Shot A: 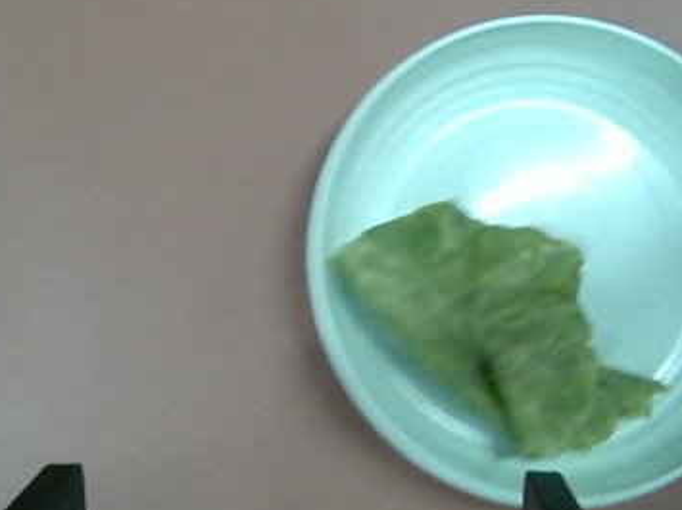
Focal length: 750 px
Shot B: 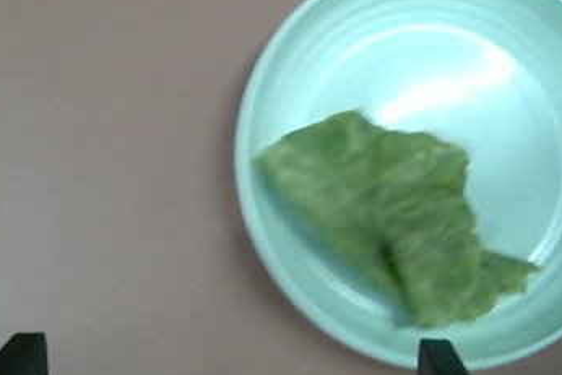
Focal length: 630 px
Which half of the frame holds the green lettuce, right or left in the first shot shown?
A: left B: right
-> B
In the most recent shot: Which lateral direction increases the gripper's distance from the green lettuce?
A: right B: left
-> B
